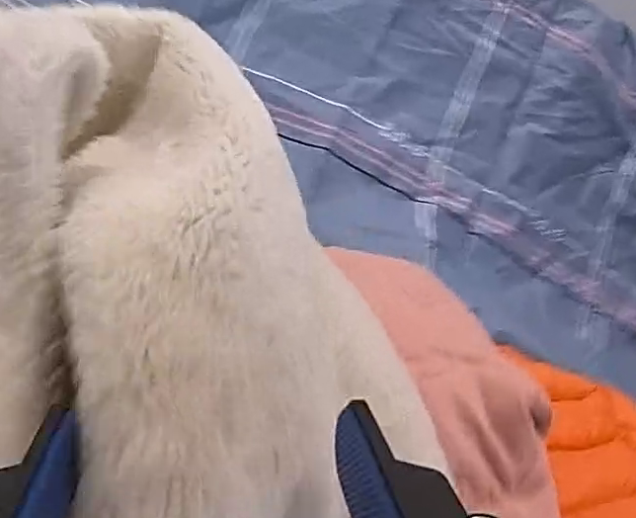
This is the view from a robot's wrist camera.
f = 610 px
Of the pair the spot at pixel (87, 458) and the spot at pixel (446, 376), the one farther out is the spot at pixel (446, 376).
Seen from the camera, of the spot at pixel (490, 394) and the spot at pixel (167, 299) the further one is the spot at pixel (490, 394).
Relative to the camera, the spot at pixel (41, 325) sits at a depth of 128 millimeters.
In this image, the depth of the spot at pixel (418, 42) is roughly 812 millimeters.
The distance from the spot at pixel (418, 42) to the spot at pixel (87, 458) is 806 millimeters.
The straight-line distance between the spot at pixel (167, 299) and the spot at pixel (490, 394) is 135 millimeters.
